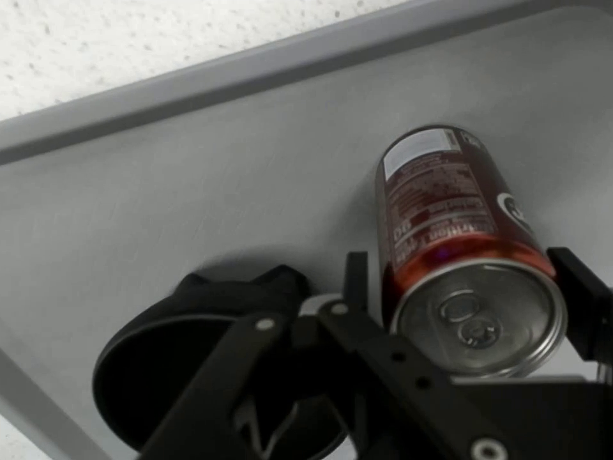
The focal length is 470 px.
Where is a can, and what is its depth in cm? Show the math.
Pixel: (472, 294)
Endpoints: (380, 256), (540, 247)
Span in pixels = sqrt((540 - 380)**2 + (256 - 247)**2) = 160 px
Physical span ~ 5.2 cm
Depth = focal length * physical span / span in pixels = 470 * 5.2 / 160 = 15.3 cm
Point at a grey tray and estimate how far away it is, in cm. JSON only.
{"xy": [199, 168], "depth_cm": 22.4}
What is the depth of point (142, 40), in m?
0.195
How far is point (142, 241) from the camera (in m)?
0.245
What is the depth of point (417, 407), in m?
0.078
